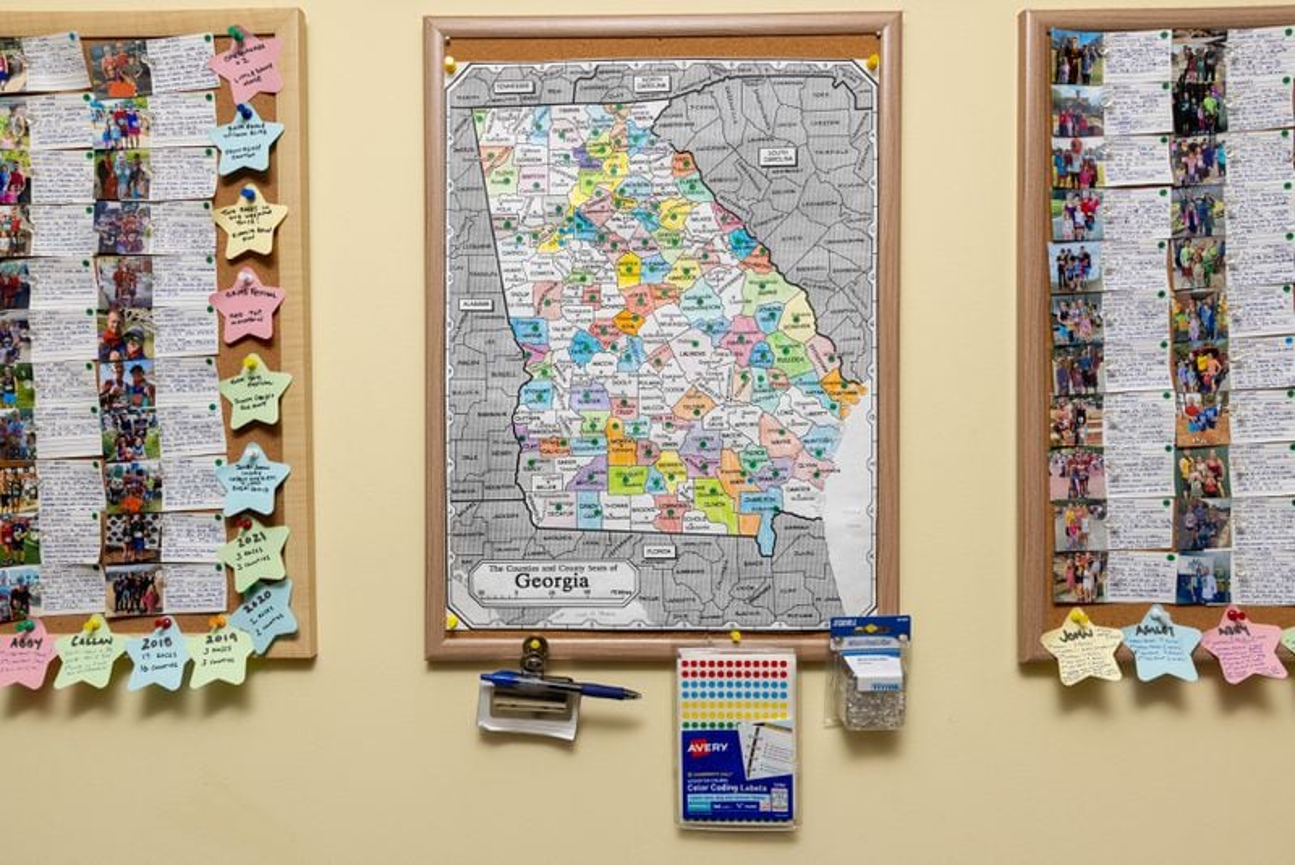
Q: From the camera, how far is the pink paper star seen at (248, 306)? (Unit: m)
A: 1.079 meters
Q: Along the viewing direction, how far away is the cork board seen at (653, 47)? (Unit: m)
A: 1.071 meters
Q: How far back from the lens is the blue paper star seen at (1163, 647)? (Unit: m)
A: 1.061 meters
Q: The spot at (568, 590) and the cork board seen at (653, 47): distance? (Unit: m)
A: 0.523 meters
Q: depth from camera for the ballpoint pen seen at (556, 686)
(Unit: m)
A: 1.048 meters
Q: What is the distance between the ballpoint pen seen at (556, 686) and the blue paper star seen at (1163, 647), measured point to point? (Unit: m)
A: 0.572 meters
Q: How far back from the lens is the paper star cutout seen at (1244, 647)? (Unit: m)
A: 1.063 meters
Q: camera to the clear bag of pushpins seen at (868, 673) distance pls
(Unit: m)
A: 1.027 meters
